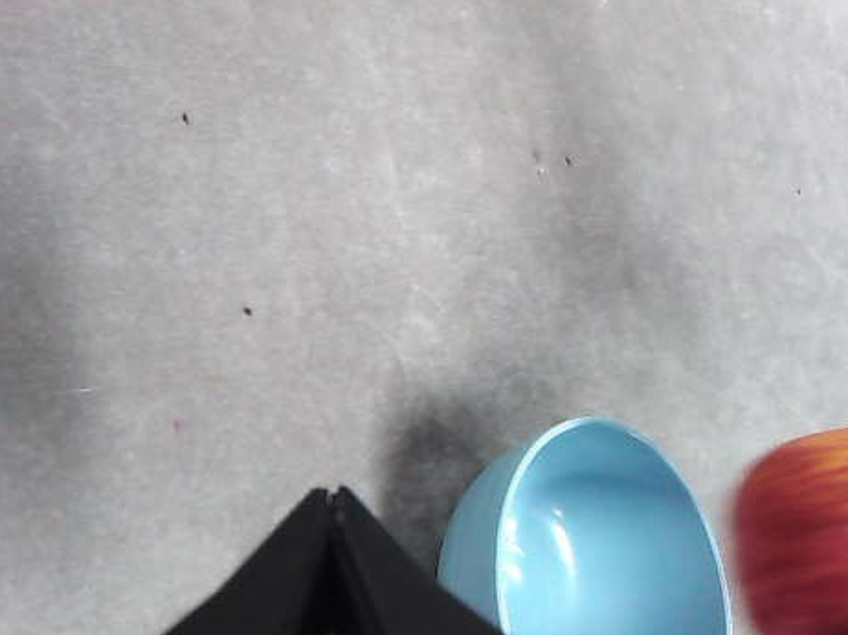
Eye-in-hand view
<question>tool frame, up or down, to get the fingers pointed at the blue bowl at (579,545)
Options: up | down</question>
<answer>down</answer>
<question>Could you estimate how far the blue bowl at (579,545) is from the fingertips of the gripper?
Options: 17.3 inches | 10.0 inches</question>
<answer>10.0 inches</answer>
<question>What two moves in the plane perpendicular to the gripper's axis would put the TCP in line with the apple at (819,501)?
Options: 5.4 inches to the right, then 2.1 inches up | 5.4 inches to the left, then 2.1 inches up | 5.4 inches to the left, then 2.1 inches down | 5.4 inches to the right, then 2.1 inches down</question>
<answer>5.4 inches to the right, then 2.1 inches down</answer>
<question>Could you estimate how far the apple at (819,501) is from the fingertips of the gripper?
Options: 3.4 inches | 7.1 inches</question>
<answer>7.1 inches</answer>
